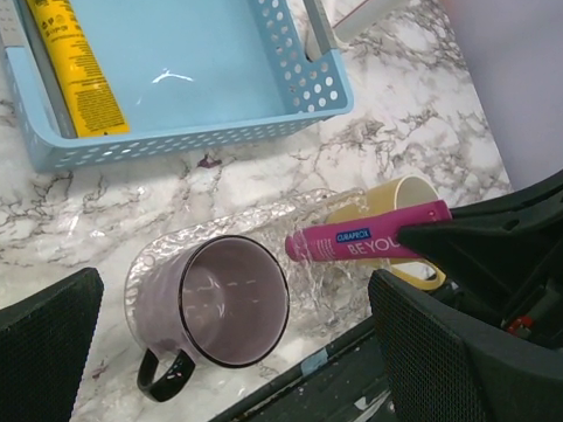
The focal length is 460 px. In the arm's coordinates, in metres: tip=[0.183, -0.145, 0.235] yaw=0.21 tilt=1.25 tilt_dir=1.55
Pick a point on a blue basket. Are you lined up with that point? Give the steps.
Blue basket: at (185, 16)
Going straight down, the gripper lands at: (66, 327)
Error right in the image ≈ 0.073 m
Error up in the image ≈ 0.303 m
Image right, in the arm's axes = (cos(yaw), sin(yaw)) = (cos(0.21), sin(0.21)) = (0.978, 0.208)
Image up, in the arm's axes = (-sin(yaw), cos(yaw)) = (-0.208, 0.978)
Move = error right × image right + error up × image up = 0.073 × (0.978, 0.208) + 0.303 × (-0.208, 0.978) = (0.008, 0.312) m
Goal = tip + move = (0.183, -0.145) + (0.008, 0.312) = (0.191, 0.167) m
Distance to move = √(0.008² + 0.312²) = 0.312 m
Lined up (within 0.02 m)? 0.312 ≥ 0.02, so no
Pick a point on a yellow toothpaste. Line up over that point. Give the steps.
Yellow toothpaste: at (96, 116)
Going straight down, the gripper lands at: (66, 327)
Error right in the image ≈ -0.001 m
Error up in the image ≈ 0.163 m
Image right, in the arm's axes = (cos(yaw), sin(yaw)) = (cos(0.21), sin(0.21)) = (0.978, 0.208)
Image up, in the arm's axes = (-sin(yaw), cos(yaw)) = (-0.208, 0.978)
Move = error right × image right + error up × image up = -0.001 × (0.978, 0.208) + 0.163 × (-0.208, 0.978) = (-0.035, 0.159) m
Goal = tip + move = (0.183, -0.145) + (-0.035, 0.159) = (0.148, 0.014) m
Distance to move = √((-0.035)² + 0.159²) = 0.163 m
Lined up before moving (within 0.02 m)? 0.163 ≥ 0.02, so no
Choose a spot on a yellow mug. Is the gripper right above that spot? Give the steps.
Yellow mug: at (405, 192)
Going straight down, the gripper lands at: (66, 327)
Error right in the image ≈ 0.281 m
Error up in the image ≈ 0.137 m
Image right, in the arm's axes = (cos(yaw), sin(yaw)) = (cos(0.21), sin(0.21)) = (0.978, 0.208)
Image up, in the arm's axes = (-sin(yaw), cos(yaw)) = (-0.208, 0.978)
Move = error right × image right + error up × image up = 0.281 × (0.978, 0.208) + 0.137 × (-0.208, 0.978) = (0.246, 0.192) m
Goal = tip + move = (0.183, -0.145) + (0.246, 0.192) = (0.429, 0.047) m
Distance to move = √(0.246² + 0.192²) = 0.312 m
Lined up (within 0.02 m)? 0.312 ≥ 0.02, so no
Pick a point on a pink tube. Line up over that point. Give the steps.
Pink tube: at (366, 239)
Going straight down, the gripper lands at: (66, 327)
Error right in the image ≈ 0.167 m
Error up in the image ≈ 0.061 m
Image right, in the arm's axes = (cos(yaw), sin(yaw)) = (cos(0.21), sin(0.21)) = (0.978, 0.208)
Image up, in the arm's axes = (-sin(yaw), cos(yaw)) = (-0.208, 0.978)
Move = error right × image right + error up × image up = 0.167 × (0.978, 0.208) + 0.061 × (-0.208, 0.978) = (0.151, 0.094) m
Goal = tip + move = (0.183, -0.145) + (0.151, 0.094) = (0.334, -0.051) m
Distance to move = √(0.151² + 0.094²) = 0.178 m
Lined up before moving (within 0.02 m)? 0.178 ≥ 0.02, so no
